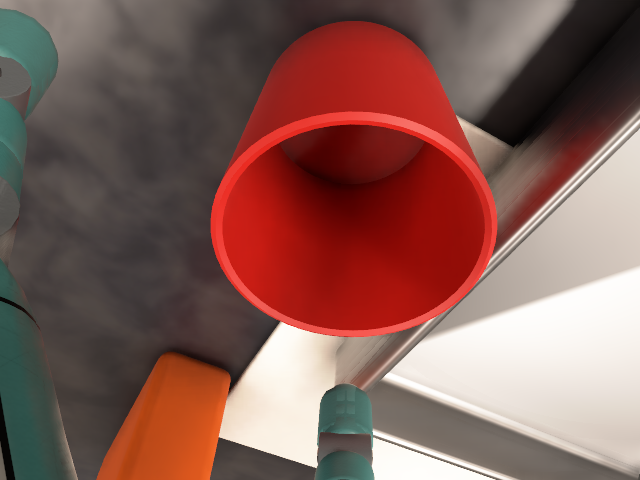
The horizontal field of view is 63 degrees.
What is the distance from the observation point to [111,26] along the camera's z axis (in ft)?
0.710

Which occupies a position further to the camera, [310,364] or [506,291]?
[310,364]

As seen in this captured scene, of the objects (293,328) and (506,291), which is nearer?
(506,291)

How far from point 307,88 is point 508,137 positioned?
0.407ft

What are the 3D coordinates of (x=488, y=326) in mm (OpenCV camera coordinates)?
(98, 50, 306)

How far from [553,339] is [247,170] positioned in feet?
0.722

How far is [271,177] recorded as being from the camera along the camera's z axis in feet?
0.723

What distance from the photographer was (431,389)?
1.134ft

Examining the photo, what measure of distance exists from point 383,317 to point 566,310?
0.523 ft

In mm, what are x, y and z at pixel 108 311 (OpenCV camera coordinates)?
(-131, 44, 325)

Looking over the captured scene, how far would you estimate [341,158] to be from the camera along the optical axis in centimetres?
24.3

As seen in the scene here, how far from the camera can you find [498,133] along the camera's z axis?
23.8 centimetres

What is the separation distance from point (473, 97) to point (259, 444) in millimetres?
303

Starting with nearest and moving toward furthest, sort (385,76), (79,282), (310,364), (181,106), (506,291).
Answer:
(385,76)
(181,106)
(506,291)
(79,282)
(310,364)

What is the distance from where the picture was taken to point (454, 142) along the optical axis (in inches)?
5.46

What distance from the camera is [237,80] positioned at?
0.749ft

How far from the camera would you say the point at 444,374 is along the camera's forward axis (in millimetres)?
336

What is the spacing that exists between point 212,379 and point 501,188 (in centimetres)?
21.6

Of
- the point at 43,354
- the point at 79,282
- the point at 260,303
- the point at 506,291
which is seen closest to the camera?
the point at 43,354

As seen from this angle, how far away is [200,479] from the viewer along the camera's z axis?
0.956 ft

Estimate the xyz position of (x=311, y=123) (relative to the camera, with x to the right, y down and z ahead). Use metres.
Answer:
(-0.002, -0.030, 0.135)

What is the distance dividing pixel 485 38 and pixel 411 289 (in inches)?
4.23

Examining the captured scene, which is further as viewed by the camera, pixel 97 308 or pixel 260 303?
pixel 97 308
